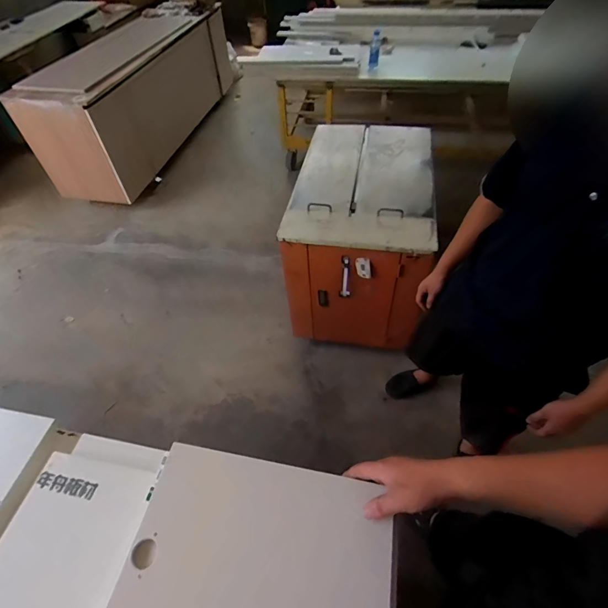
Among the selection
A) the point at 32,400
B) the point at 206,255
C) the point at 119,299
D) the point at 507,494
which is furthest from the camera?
the point at 206,255

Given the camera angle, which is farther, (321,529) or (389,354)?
(389,354)

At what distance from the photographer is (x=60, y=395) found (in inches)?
62.26

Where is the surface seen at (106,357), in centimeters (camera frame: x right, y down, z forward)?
(-94.4, 25.7, 169.7)

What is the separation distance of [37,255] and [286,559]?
233.5 centimetres

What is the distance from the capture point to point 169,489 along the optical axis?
0.524 meters

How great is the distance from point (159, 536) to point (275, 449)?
3.337 ft

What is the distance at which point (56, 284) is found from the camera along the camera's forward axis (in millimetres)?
2086

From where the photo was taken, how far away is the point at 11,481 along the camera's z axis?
0.606 meters

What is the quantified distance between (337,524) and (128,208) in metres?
2.464

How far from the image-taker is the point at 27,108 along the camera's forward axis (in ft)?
6.385

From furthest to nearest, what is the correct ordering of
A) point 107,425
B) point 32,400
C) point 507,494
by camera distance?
point 32,400 > point 107,425 > point 507,494

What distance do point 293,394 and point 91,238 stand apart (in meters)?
1.703

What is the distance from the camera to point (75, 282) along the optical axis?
2.137 m

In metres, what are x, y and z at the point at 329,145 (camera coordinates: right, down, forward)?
(0.118, -0.730, 1.632)

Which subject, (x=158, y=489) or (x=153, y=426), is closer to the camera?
(x=158, y=489)

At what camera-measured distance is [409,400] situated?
1461mm

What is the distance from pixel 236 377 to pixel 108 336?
0.702 metres

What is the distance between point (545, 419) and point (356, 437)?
30.91 inches

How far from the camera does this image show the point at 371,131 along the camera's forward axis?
174.3cm

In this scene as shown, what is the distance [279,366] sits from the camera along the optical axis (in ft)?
5.498

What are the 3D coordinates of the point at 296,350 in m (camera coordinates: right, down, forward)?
(-0.038, 0.219, 1.688)

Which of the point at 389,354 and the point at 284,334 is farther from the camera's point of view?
the point at 284,334
